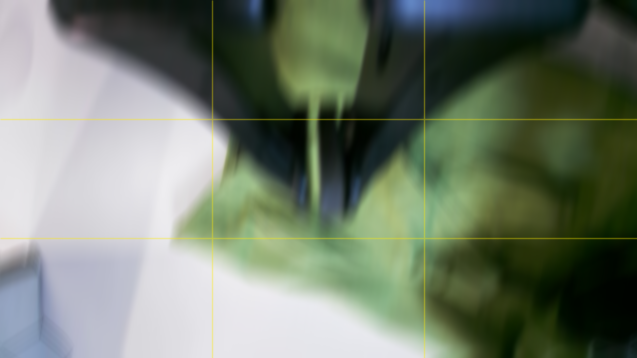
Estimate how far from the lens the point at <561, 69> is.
The point at <561, 69> sits about 0.155 m away.

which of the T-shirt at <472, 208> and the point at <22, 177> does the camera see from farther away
The point at <22, 177> is farther.

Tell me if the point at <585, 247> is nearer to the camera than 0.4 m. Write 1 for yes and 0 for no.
1

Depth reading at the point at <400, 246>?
0.193 m, roughly.

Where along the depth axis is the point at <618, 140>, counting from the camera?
Maybe 0.153 m.

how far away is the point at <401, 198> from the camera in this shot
Approximately 0.183 m.

